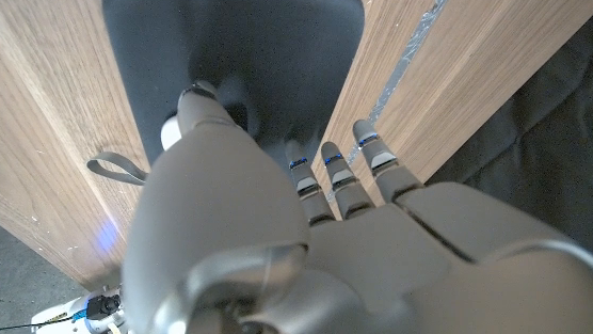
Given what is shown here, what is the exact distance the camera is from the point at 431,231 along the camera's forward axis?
0.225 feet

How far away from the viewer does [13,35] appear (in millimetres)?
143

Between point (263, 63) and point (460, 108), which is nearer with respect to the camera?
point (263, 63)

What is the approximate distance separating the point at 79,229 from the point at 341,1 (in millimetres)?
404

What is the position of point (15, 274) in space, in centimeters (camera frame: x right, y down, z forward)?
(-89.9, 31.7, 68.1)

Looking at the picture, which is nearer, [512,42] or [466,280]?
[466,280]

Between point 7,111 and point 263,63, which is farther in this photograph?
point 7,111

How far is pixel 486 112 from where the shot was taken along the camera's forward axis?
0.444 m

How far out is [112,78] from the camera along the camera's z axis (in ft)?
0.605

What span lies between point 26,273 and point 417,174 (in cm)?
117.9

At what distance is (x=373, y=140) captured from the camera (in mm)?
123

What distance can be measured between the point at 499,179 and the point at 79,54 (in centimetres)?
60.8

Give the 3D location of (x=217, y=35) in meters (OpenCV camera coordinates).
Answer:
(-0.043, -0.064, 0.122)

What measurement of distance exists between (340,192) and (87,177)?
11.40 inches

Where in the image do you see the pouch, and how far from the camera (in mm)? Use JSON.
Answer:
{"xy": [258, 41], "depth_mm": 132}

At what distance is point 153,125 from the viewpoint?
144 mm

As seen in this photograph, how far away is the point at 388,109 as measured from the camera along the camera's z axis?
341 millimetres

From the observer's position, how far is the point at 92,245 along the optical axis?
1.116 feet
